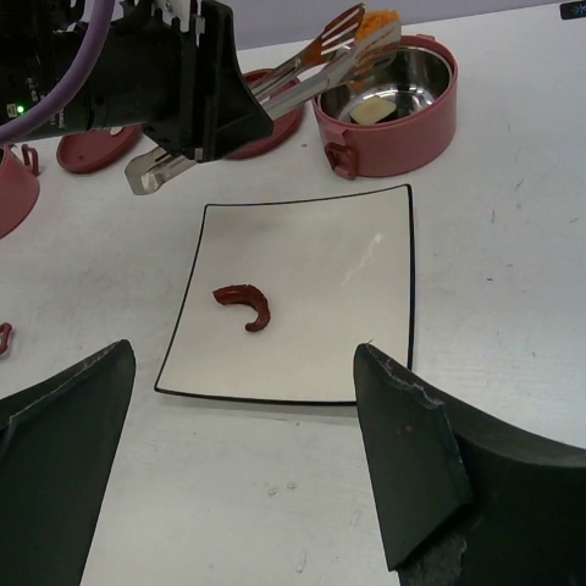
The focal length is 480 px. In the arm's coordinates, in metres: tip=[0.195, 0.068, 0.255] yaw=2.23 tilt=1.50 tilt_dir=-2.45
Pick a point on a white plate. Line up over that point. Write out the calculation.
White plate: at (331, 261)
Going straight down, the gripper lands at: (355, 509)
Error right in the image ≈ 0.001 m
Error up in the image ≈ 0.215 m
Image right, in the arm's axes = (cos(yaw), sin(yaw)) = (cos(2.23), sin(2.23)) = (-0.612, 0.790)
Image up, in the arm's axes = (-sin(yaw), cos(yaw)) = (-0.790, -0.612)
Move = error right * image right + error up * image up = 0.001 * (-0.612, 0.790) + 0.215 * (-0.790, -0.612) = (-0.170, -0.131) m
Goal = tip + move = (0.195, 0.068) + (-0.170, -0.131) = (0.025, -0.063) m
Distance to move = sqrt((-0.170)^2 + (-0.131)^2) = 0.215 m
Lined up before the move (within 0.02 m)? 0.215 >= 0.02, so no
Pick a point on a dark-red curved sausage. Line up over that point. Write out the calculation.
Dark-red curved sausage: at (250, 296)
Going straight down, the gripper lands at: (355, 509)
Error right in the image ≈ -0.075 m
Error up in the image ≈ 0.183 m
Image right, in the arm's axes = (cos(yaw), sin(yaw)) = (cos(2.23), sin(2.23)) = (-0.612, 0.790)
Image up, in the arm's axes = (-sin(yaw), cos(yaw)) = (-0.790, -0.612)
Move = error right * image right + error up * image up = -0.075 * (-0.612, 0.790) + 0.183 * (-0.790, -0.612) = (-0.099, -0.171) m
Goal = tip + move = (0.195, 0.068) + (-0.099, -0.171) = (0.096, -0.103) m
Distance to move = sqrt((-0.099)^2 + (-0.171)^2) = 0.198 m
Lined up before the move (within 0.02 m)? 0.198 >= 0.02, so no
